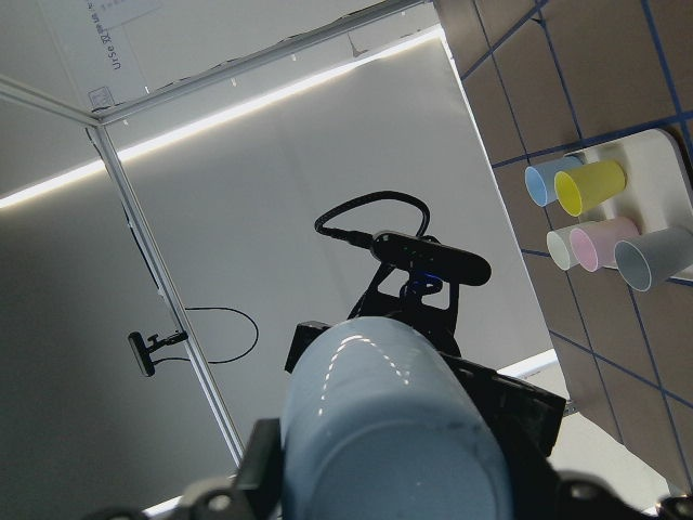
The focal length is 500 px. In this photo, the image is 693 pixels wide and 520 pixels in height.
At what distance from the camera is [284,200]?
2.435m

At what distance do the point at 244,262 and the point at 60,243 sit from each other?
86.7 cm

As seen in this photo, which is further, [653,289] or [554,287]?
[554,287]

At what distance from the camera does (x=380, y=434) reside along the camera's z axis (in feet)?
0.387

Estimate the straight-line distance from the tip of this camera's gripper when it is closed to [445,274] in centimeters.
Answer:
19.4

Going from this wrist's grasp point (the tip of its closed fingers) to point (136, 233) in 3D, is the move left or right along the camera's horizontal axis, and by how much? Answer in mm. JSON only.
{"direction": "left", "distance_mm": 562}

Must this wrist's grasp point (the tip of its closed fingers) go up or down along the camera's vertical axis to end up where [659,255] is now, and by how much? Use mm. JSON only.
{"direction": "up", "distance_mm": 64}

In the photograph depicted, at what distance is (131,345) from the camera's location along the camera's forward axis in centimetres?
130.4

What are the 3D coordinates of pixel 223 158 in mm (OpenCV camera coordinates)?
(-596, -483, 2402)

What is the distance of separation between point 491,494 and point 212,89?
142.8 cm

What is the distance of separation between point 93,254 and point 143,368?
1.320 metres

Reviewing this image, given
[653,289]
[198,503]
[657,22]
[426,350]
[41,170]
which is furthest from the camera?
[41,170]

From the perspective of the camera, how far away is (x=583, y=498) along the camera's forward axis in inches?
4.15

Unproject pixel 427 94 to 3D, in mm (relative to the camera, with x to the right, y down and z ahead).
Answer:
(370, -780, 2378)

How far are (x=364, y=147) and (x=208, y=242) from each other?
34.80 inches

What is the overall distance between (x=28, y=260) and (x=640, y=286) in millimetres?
2574

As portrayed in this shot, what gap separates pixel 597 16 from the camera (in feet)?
2.317

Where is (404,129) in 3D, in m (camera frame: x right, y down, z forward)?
(0.265, -0.622, 2.399)

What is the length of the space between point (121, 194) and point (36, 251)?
4.666 ft

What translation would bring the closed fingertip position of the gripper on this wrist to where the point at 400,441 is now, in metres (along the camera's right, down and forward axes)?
(0.000, -0.015, -0.041)

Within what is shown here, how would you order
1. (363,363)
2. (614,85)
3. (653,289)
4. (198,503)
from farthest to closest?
(653,289)
(614,85)
(363,363)
(198,503)

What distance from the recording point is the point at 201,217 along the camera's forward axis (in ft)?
8.014

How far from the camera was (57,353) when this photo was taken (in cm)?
246.4

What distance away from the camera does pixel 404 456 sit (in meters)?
0.119

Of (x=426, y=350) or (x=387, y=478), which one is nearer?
(x=387, y=478)

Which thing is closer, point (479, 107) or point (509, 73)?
point (509, 73)

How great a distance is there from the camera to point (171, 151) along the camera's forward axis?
239.8 cm
